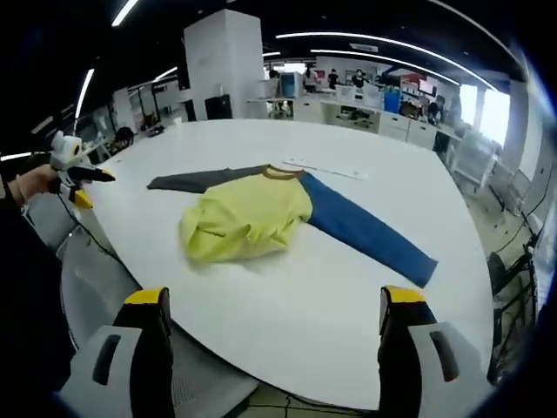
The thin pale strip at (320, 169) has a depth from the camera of 59.2 cm.
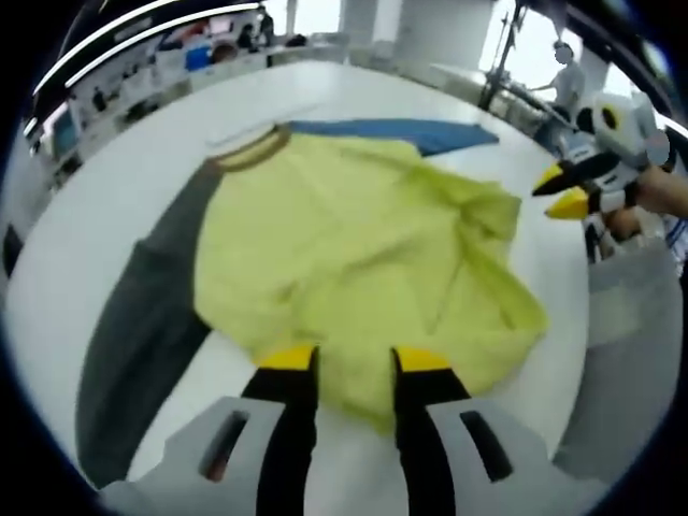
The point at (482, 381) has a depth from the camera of 11.3 cm.
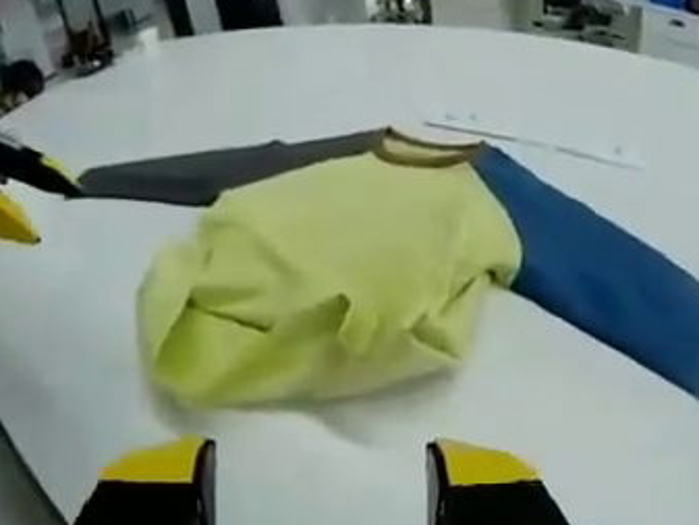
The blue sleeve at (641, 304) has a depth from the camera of 28.2 cm.
